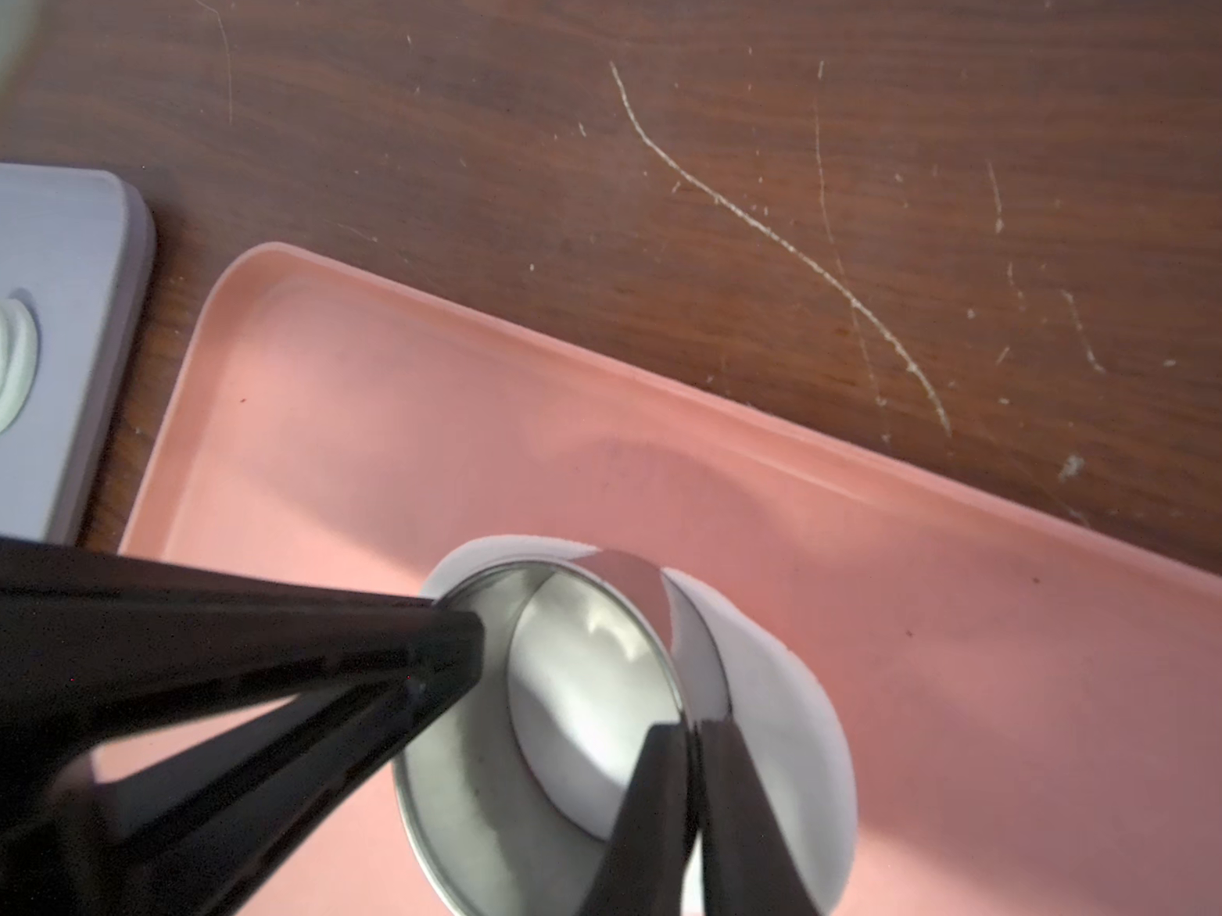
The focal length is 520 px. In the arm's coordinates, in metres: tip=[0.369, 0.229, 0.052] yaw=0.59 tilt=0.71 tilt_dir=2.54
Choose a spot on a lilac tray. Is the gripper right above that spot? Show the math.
Lilac tray: pixel (80, 248)
Spot straight below the gripper: (712, 708)
Error right in the picture ≈ -0.298 m
Error up in the picture ≈ 0.166 m
Picture right, in the arm's axes = (cos(yaw), sin(yaw)) = (cos(0.59), sin(0.59)) = (0.831, 0.556)
Picture up, in the arm's axes = (-sin(yaw), cos(yaw)) = (-0.556, 0.831)
Move = error right * picture right + error up * picture up = -0.298 * (0.831, 0.556) + 0.166 * (-0.556, 0.831) = (-0.340, -0.028) m
New position = tip + move = (0.369, 0.229) + (-0.340, -0.028) = (0.029, 0.201) m
Distance to move = sqrt((-0.340)^2 + (-0.028)^2) = 0.341 m
Lined up (within 0.02 m)? 0.341 >= 0.02, so no
